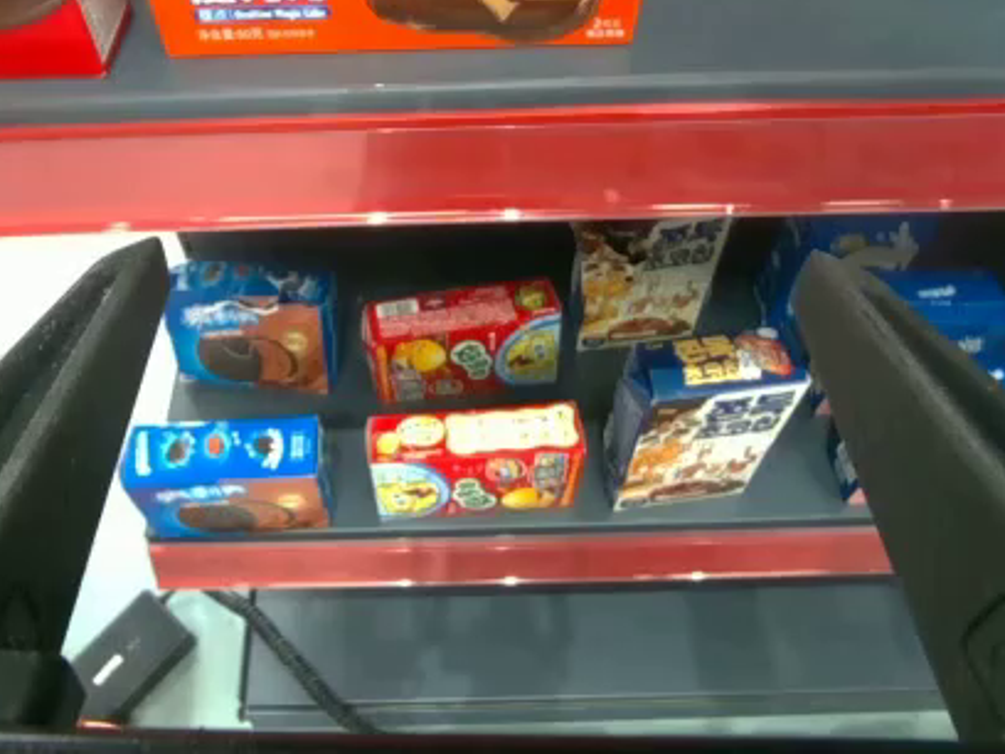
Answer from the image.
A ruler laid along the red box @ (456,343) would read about 130 mm.
